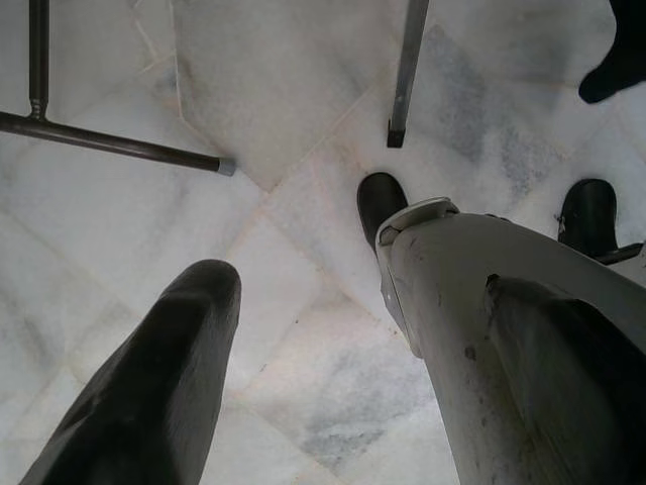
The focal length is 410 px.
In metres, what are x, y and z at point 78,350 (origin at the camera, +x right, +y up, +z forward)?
(-0.414, -0.174, 0.670)

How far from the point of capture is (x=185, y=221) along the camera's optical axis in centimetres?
62.0

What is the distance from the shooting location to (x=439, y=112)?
22.91 inches

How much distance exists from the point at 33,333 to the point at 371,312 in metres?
0.554

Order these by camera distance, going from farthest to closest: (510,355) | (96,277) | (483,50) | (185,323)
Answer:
(96,277) → (483,50) → (510,355) → (185,323)

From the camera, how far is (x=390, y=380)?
0.646 m

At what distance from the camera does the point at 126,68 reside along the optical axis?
0.583m

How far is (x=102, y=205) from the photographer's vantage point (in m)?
0.622

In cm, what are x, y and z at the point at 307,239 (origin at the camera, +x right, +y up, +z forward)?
(-3.3, 0.6, 61.8)

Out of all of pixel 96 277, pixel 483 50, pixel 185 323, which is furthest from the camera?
pixel 96 277

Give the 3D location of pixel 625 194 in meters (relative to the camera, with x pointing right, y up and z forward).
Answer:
(0.428, 0.072, 0.594)

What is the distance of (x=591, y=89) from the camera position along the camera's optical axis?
478 mm

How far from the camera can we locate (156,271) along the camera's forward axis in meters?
0.637

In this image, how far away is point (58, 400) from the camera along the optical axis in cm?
68.9

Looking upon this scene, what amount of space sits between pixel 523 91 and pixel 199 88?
45.9 cm

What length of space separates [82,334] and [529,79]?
0.786 metres

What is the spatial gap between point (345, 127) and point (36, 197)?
48.5 centimetres

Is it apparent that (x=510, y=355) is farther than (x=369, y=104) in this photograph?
No

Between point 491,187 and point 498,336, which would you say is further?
point 491,187

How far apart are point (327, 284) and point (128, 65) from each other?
42.9 cm

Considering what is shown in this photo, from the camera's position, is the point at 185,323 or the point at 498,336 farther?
the point at 498,336

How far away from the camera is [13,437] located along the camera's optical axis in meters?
0.708

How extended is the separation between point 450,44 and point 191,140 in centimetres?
39.2
